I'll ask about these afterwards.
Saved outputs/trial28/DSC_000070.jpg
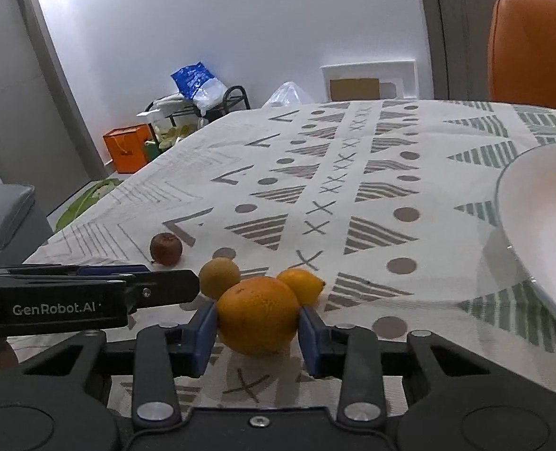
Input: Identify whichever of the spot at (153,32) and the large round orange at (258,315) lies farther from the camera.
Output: The spot at (153,32)
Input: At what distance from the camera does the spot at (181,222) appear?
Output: 1 foot
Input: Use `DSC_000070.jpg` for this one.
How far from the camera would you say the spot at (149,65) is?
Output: 6 feet
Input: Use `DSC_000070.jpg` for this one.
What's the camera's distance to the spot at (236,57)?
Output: 6 feet
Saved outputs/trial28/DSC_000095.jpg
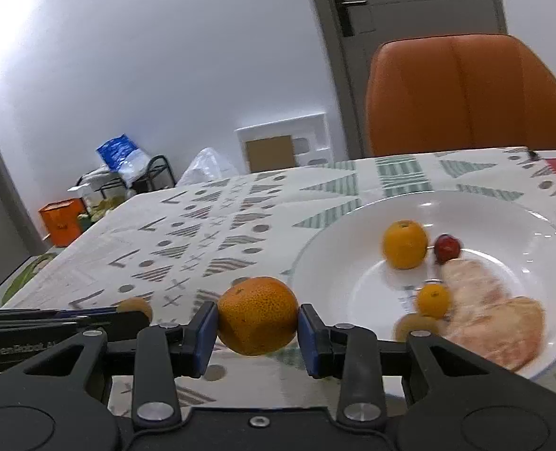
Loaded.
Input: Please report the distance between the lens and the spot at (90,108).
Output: 6 feet
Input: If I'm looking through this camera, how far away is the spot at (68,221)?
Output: 7 feet
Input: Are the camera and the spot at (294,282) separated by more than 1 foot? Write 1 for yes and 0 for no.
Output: 0
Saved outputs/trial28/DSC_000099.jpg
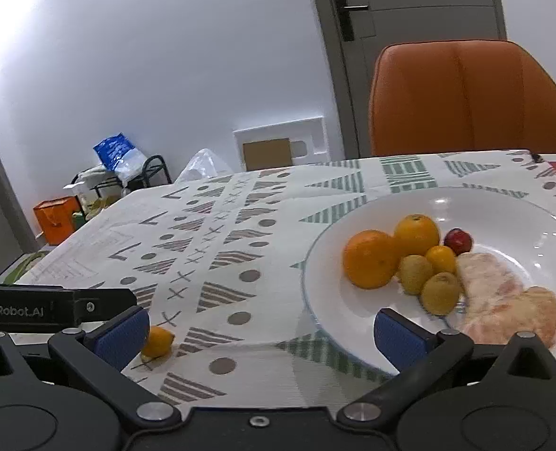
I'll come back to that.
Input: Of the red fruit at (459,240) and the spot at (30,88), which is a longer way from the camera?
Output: The spot at (30,88)
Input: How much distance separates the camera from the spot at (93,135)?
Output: 6 feet
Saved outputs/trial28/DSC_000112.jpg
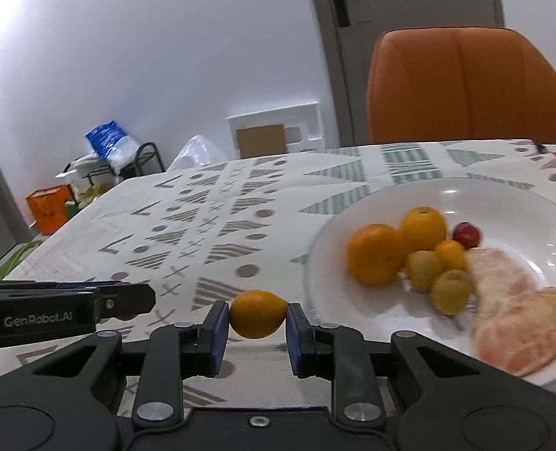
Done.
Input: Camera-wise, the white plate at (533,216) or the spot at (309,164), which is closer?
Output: The white plate at (533,216)
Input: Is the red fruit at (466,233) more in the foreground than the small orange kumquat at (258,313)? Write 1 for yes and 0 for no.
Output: 0
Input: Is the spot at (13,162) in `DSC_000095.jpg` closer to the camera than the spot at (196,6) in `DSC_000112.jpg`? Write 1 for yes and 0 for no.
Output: 0
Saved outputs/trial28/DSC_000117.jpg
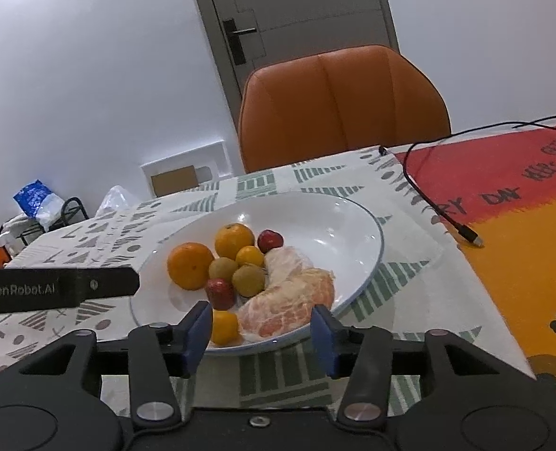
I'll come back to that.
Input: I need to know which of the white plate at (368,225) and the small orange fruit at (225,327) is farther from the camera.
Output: The white plate
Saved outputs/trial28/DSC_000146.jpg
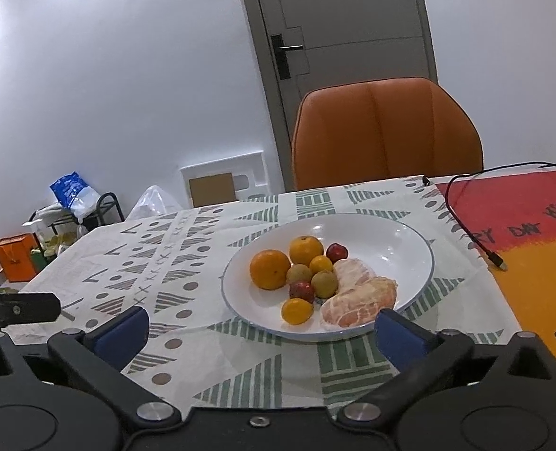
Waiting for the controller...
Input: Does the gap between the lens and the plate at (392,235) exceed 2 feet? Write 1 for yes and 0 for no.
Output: 0
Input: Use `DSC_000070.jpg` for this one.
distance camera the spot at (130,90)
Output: 7 feet
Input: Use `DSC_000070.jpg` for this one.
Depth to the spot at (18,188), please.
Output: 4 feet
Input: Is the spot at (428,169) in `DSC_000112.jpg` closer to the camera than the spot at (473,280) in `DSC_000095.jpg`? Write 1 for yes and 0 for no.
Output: 0
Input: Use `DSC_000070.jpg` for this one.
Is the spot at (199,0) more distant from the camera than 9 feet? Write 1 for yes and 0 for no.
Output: 0
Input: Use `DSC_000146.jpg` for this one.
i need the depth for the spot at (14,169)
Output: 6 feet
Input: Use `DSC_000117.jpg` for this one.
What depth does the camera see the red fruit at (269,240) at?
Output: 1 foot
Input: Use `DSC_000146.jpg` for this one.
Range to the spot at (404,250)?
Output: 1 foot
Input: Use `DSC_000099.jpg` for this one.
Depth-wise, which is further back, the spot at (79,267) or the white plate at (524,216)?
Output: The spot at (79,267)
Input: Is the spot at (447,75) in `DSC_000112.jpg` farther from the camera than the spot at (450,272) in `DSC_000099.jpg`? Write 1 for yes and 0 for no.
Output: 1
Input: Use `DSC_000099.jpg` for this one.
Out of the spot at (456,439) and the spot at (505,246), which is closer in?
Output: The spot at (456,439)
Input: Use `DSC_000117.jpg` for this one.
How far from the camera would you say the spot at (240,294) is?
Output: 1 foot
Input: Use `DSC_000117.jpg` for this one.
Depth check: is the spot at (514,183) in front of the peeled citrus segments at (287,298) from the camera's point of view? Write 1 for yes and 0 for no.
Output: 0
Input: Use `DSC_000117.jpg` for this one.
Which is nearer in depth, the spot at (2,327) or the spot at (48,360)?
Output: The spot at (48,360)
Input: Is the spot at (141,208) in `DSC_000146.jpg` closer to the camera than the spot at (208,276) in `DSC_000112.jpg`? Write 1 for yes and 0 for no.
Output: 0
